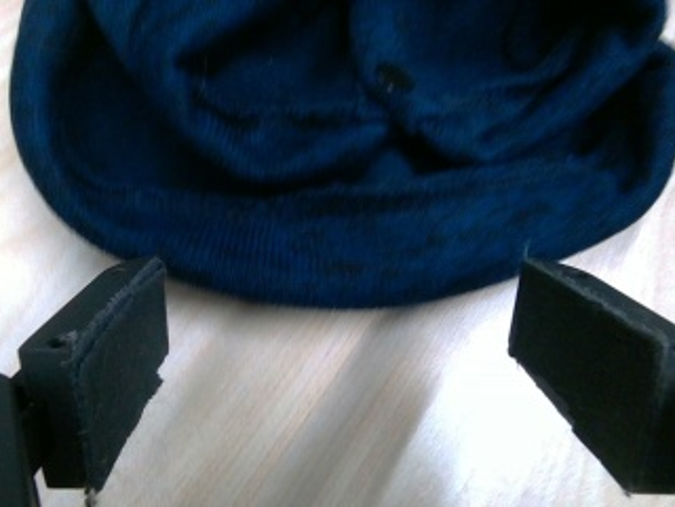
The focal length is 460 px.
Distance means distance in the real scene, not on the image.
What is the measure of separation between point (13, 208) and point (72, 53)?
0.164 ft

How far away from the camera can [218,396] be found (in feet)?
0.399

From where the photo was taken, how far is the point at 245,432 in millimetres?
120

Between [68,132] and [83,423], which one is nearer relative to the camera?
[83,423]

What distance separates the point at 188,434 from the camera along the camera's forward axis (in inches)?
4.60

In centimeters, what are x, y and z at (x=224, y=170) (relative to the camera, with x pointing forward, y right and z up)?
(12.6, -3.2, 2.3)

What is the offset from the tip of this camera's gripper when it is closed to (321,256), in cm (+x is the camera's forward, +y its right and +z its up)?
(0.8, -0.4, 0.7)

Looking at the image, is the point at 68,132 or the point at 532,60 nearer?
the point at 68,132

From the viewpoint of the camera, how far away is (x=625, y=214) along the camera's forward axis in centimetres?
14.4

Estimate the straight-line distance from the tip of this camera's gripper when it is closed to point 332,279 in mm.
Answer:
8

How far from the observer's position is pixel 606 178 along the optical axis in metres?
0.145

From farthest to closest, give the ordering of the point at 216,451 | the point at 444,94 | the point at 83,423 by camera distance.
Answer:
the point at 444,94, the point at 216,451, the point at 83,423

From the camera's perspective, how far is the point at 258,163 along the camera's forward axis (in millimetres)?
124

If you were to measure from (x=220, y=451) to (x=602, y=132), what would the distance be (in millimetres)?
150

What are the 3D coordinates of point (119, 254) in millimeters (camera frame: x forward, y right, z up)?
(104, -52, 0)

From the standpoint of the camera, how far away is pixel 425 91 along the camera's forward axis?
0.451 feet

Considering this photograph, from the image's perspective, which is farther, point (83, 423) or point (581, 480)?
point (581, 480)

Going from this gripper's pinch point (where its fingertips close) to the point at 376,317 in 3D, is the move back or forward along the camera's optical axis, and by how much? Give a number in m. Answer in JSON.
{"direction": "forward", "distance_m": 0.023}

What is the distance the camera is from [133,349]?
7.5cm

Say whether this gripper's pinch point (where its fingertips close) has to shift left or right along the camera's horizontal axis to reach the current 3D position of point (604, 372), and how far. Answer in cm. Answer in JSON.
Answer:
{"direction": "right", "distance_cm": 4.1}

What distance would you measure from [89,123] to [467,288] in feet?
0.395

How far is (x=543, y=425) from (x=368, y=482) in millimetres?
53

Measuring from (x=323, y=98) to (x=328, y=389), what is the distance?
83mm

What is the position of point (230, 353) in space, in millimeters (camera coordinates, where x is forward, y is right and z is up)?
(126, -30, -28)

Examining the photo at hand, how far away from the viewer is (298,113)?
5.10 inches

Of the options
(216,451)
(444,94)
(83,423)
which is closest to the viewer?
(83,423)
